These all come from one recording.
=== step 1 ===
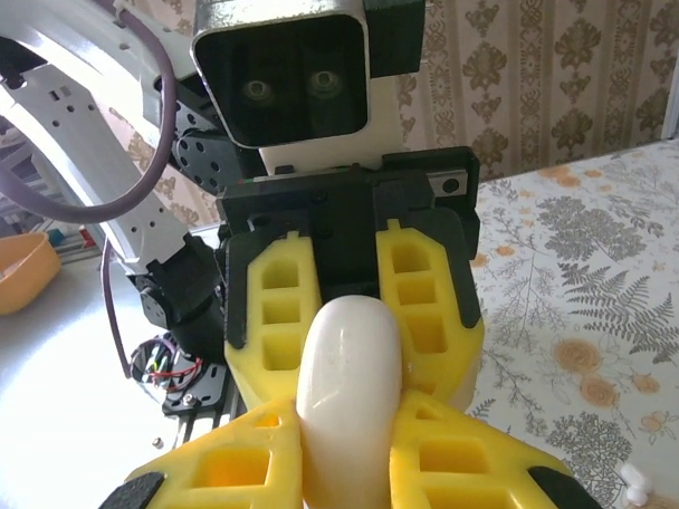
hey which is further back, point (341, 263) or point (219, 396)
Point (219, 396).
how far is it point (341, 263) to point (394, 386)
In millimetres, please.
83mm.
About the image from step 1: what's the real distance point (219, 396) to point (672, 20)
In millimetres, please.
826mm.
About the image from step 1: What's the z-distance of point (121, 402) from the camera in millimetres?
505mm.
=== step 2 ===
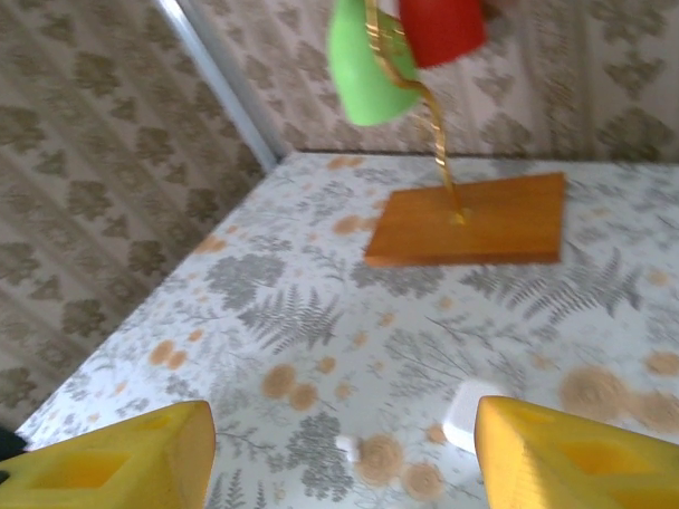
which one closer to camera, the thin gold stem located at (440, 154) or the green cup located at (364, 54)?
The green cup.
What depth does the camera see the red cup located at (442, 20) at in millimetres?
399mm.
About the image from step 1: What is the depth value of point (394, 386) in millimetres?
81mm.
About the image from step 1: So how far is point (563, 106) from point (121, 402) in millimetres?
783mm.
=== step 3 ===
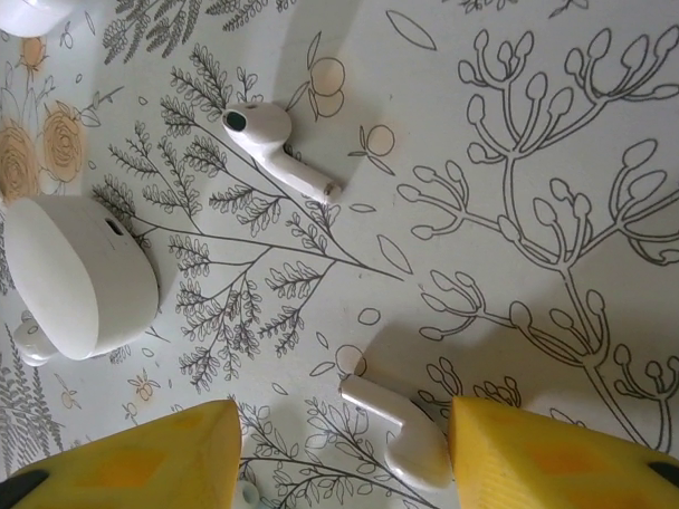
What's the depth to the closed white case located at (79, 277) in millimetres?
126mm.
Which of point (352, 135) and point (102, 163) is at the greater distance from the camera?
Point (102, 163).
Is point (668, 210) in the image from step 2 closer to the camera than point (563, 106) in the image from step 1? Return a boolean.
True
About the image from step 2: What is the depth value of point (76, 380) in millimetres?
634mm.
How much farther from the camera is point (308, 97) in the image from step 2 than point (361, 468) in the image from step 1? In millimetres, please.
662mm.
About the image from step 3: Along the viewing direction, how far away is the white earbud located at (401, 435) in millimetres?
102mm.
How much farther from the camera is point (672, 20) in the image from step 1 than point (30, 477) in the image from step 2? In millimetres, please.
586mm.
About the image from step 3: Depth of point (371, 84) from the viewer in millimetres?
96mm.
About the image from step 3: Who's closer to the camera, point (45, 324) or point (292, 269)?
Point (292, 269).
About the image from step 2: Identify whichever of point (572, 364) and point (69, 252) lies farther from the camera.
Point (69, 252).
